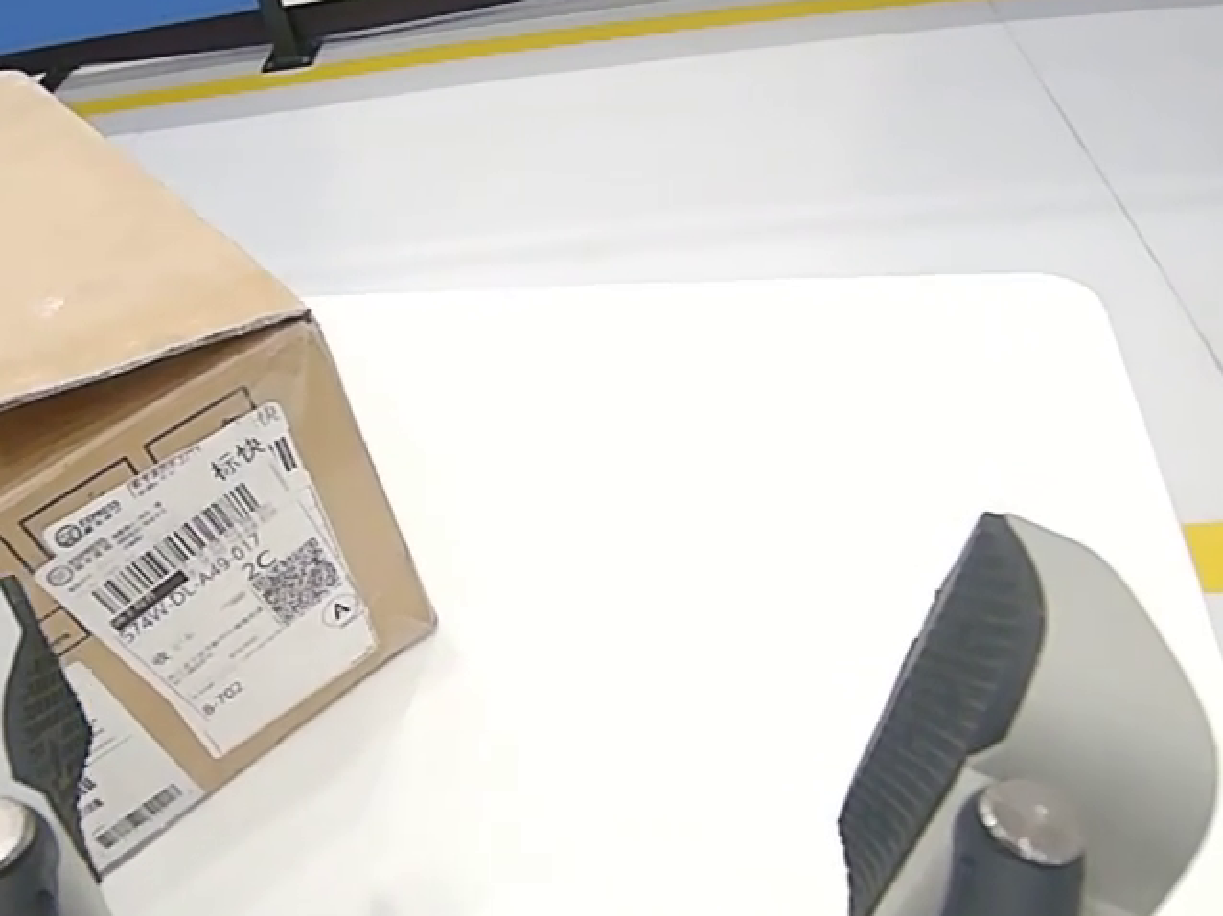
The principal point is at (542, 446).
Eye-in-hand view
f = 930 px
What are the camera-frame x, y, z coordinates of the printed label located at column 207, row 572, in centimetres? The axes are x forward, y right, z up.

(29.3, -10.2, -2.6)

